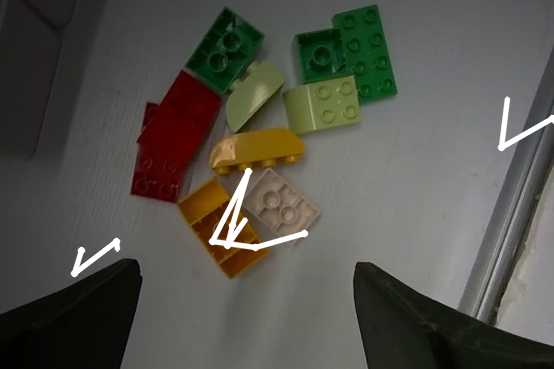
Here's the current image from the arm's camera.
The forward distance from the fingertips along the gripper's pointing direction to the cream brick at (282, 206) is 10.4 centimetres.
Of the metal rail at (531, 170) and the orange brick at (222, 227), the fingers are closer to the orange brick.
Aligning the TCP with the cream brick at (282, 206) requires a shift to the right.
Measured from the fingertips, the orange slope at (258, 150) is 13.2 centimetres away.
